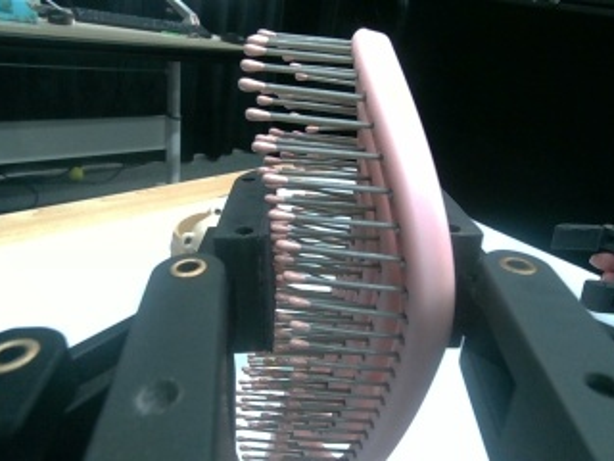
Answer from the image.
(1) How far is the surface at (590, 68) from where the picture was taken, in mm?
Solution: 1004mm.
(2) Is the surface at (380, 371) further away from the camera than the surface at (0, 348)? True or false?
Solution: True.
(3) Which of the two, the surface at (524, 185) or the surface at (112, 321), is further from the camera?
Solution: The surface at (524, 185).
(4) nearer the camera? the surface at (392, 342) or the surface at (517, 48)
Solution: The surface at (392, 342).
